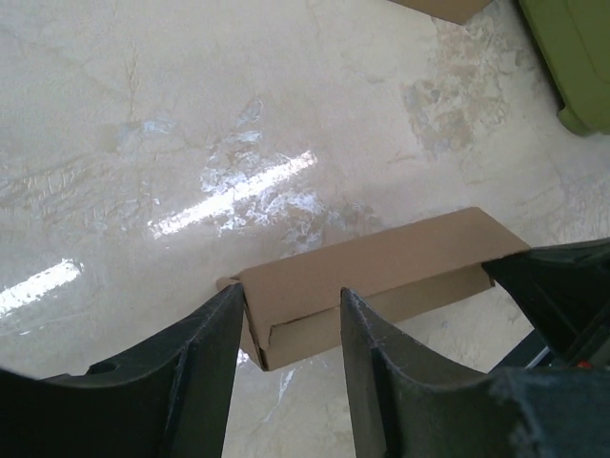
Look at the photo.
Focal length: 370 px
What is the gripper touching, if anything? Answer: the brown cardboard box
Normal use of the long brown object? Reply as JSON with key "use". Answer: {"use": "packing and storing things"}
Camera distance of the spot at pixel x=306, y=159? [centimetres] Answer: 32.6 cm
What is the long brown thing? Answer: a cardboard box
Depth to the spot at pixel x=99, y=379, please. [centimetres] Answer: 6.0 cm
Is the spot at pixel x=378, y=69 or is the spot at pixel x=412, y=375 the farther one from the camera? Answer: the spot at pixel x=378, y=69
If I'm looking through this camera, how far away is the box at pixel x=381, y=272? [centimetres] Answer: 22.4 cm
